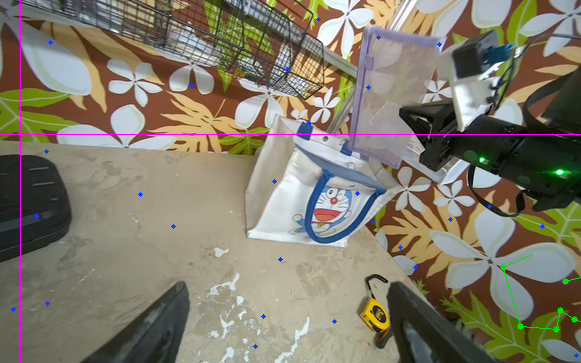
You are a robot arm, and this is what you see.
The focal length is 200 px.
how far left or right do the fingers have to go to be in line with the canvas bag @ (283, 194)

From here, 1.2 centimetres to the left.

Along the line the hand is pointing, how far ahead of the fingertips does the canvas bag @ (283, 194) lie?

The canvas bag @ (283, 194) is 30.6 centimetres ahead.

